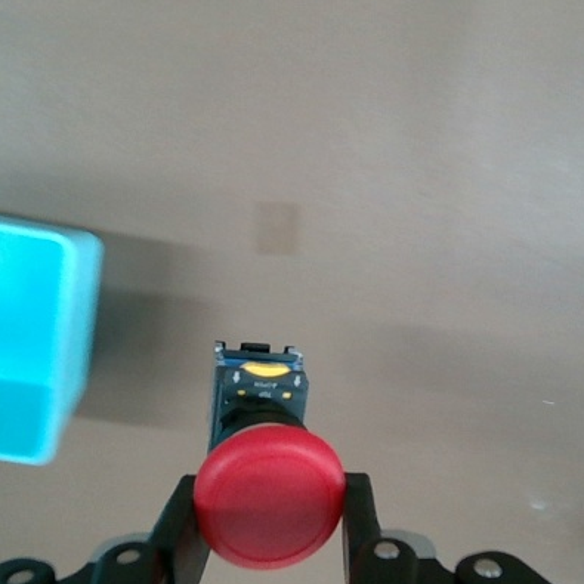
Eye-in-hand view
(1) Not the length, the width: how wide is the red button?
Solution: 3.6 centimetres
